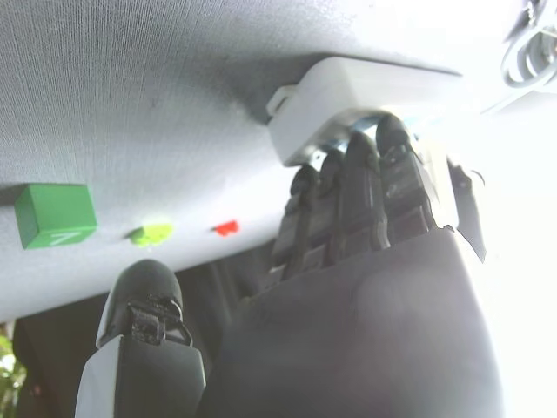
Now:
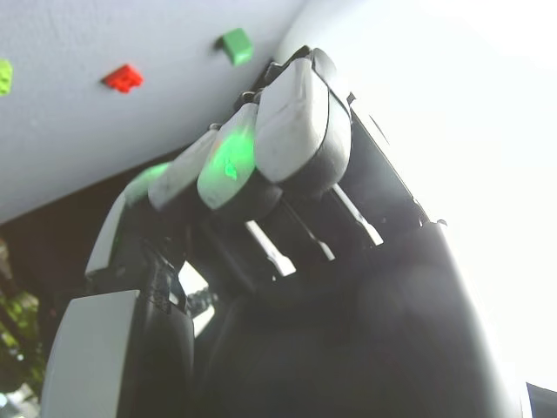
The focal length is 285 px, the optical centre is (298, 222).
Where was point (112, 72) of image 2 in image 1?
[222, 224]
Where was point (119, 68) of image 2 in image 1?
[228, 222]
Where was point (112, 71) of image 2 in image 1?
[223, 224]
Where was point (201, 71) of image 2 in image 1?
[275, 218]
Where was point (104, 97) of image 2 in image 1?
[204, 234]
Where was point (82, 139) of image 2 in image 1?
[167, 256]
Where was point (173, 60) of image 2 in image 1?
[263, 215]
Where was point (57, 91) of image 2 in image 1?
[181, 234]
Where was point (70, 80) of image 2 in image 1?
[194, 229]
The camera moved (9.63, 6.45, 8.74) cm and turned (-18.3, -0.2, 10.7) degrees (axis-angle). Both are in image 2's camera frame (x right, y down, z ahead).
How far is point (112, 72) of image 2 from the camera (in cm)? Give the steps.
Same point in image 1: (222, 224)
Lens distortion: small
Corrected for the turn = (222, 224) rotated by (18.3, 0.2, -10.7) degrees = (213, 146)
Disparity in x = 213 − 112 = 101 px
Pixels from centre = 213 − 298 = -85 px
Depth = (focal length × move right − pixels from centre × move ahead) / disparity = (285 × 9.63 − (-85) × 8.74) / 101 = (2744.55 − (-742.9)) / 101 = 3487.45 / 101 = 34.5 cm
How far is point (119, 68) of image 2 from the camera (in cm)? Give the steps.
Same point in image 1: (228, 222)
Lens distortion: small
Corrected for the turn = (228, 222) rotated by (18.3, 0.2, -10.7) degrees = (218, 142)
Disparity in x = 218 − 119 = 99 px
Pixels from centre = 218 − 298 = -80 px
Depth = (focal length × move right − pixels from centre × move ahead) / disparity = (285 × 9.63 − (-80) × 8.74) / 99 = (2744.55 − (-699.2)) / 99 = 3443.75 / 99 = 34.8 cm
